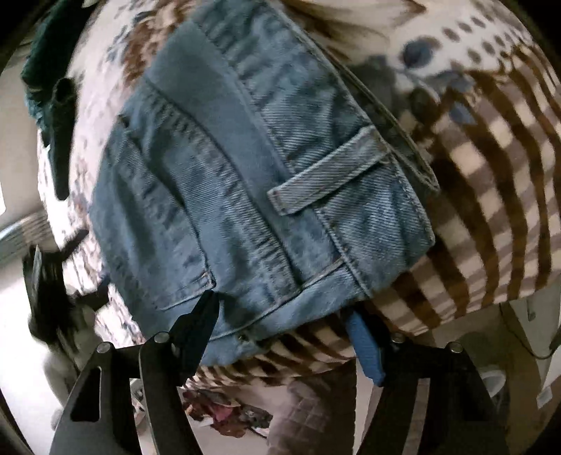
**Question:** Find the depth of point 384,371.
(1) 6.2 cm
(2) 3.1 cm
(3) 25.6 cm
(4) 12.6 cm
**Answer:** 1

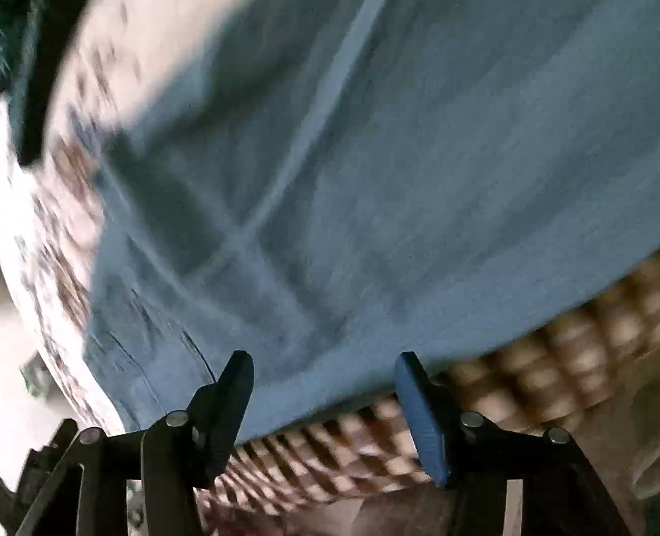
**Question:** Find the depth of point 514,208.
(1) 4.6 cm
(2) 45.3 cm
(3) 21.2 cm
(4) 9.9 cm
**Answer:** 4

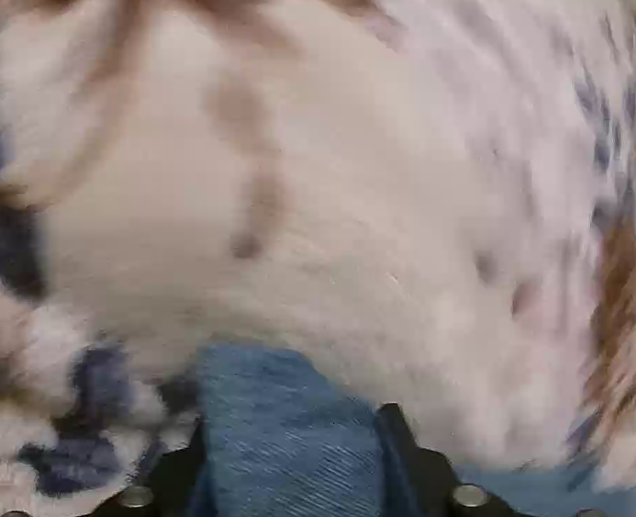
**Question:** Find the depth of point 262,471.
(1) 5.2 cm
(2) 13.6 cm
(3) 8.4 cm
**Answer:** 3

